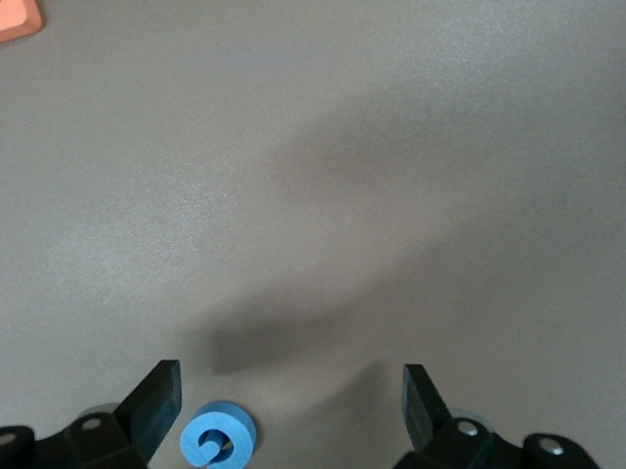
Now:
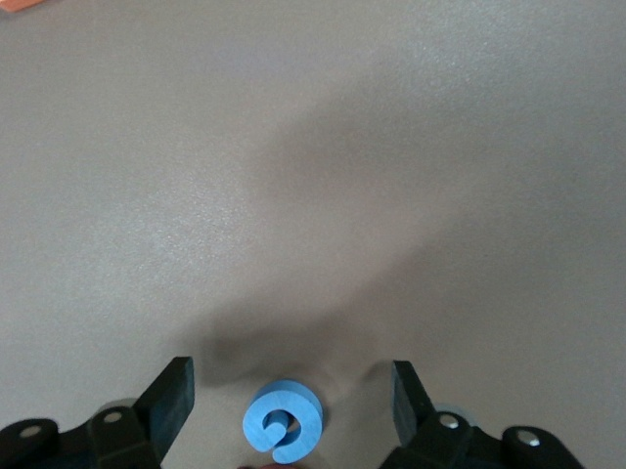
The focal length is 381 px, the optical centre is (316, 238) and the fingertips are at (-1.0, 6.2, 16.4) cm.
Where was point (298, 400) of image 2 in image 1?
[232, 421]
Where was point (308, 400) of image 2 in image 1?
[241, 422]
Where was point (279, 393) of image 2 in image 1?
[214, 414]
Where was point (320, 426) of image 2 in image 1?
[252, 446]
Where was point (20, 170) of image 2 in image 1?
out of view
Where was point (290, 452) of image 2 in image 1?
out of view
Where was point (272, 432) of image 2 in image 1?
[206, 449]
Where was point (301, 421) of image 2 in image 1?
[234, 441]
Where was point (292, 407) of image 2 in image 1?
[226, 427]
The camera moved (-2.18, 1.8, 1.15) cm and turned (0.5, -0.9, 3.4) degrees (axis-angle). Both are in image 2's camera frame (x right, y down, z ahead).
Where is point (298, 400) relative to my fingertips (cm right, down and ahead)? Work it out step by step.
In image 1: (232, 421)
Lens distortion: small
Without the rotation = (232, 421) rotated by (-0.5, 0.9, -3.4) degrees = (249, 429)
Parallax in x = 249 - 298 = -49 px
Pixels from centre = 249 - 316 = -67 px
Depth = (focal length · move right - pixels from centre · move ahead) / parallax = (381 · (-2.18) - (-67) · 1.15) / (-49) = (-830.58 - (-77.05)) / (-49) = -753.53 / (-49) = 15.4 cm
Right of the camera = (x - centre x) · depth / focal length = (298 - 316) · 15.4 / 381 = -0.7 cm
Down from the camera = (y - centre y) · depth / focal length = (400 - 238) · 15.4 / 381 = 6.5 cm
Offset = (right, down, depth) - fingertips = (-0.7, 6.5, 15.4) - (-1.0, 6.2, 16.4) = (0.3, 0.3, -1.0) cm
Between the fingers? yes
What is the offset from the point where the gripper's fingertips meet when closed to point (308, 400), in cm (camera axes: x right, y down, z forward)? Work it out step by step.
In image 1: (241, 422)
Lens distortion: small
Without the rotation = (241, 422) rotated by (-0.5, 0.9, -3.4) degrees = (258, 430)
Parallax in x = 258 - 308 = -50 px
Pixels from centre = 258 - 316 = -58 px
Depth = (focal length · move right - pixels from centre · move ahead) / parallax = (381 · (-2.18) - (-58) · 1.15) / (-50) = (-830.58 - (-66.7)) / (-50) = -763.88 / (-50) = 15.3 cm
Right of the camera = (x - centre x) · depth / focal length = (308 - 316) · 15.3 / 381 = -0.3 cm
Down from the camera = (y - centre y) · depth / focal length = (400 - 238) · 15.3 / 381 = 6.5 cm
Offset = (right, down, depth) - fingertips = (-0.3, 6.5, 15.3) - (-1.0, 6.2, 16.4) = (0.7, 0.3, -1.1) cm
Between the fingers? yes
